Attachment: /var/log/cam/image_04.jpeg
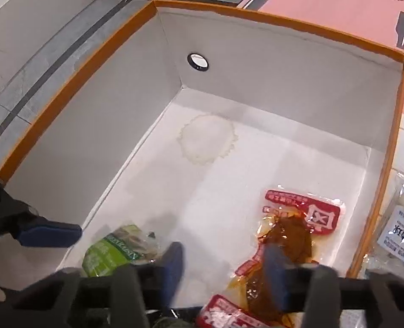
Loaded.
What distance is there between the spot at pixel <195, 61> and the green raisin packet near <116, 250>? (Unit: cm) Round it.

19 cm

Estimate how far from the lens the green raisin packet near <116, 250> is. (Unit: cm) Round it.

21 cm

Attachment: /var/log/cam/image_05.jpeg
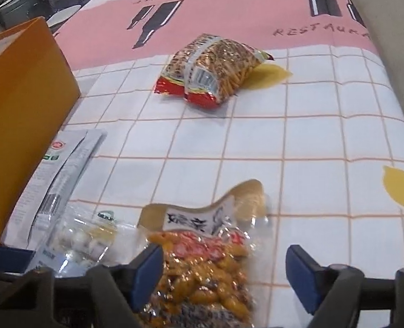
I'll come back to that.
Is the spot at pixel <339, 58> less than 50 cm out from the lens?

Yes

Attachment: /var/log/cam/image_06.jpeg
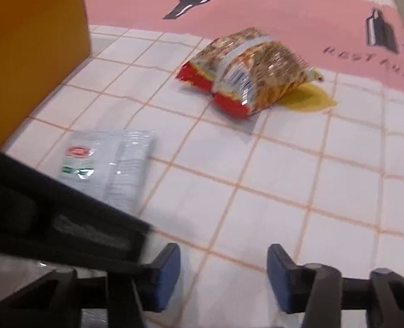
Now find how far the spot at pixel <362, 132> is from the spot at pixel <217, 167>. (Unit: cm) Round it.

12 cm

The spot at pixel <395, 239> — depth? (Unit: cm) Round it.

17 cm

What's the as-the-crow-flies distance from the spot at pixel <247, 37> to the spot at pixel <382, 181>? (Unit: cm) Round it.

15 cm

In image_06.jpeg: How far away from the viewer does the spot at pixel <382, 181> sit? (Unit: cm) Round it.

20 cm

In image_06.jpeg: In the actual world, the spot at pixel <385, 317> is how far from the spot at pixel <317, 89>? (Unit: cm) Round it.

24 cm

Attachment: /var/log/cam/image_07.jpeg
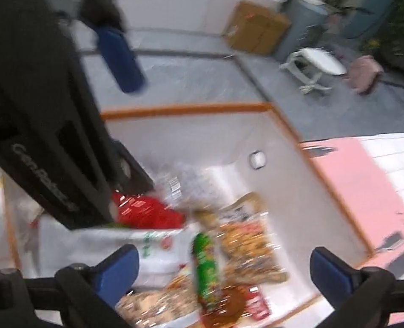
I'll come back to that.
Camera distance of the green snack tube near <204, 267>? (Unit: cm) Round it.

29 cm

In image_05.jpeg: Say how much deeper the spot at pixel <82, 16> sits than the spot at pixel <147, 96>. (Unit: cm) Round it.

29 cm

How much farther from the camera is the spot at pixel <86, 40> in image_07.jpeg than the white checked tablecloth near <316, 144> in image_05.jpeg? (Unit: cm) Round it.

99 cm

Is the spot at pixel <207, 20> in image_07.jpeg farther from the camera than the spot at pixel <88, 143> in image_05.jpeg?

Yes

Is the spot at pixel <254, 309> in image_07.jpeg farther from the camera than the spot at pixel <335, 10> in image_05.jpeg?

No

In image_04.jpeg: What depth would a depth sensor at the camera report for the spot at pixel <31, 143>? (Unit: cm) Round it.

20 cm

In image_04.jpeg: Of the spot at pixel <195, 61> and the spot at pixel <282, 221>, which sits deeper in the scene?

The spot at pixel <195, 61>

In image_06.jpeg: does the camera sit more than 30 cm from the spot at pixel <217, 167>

No

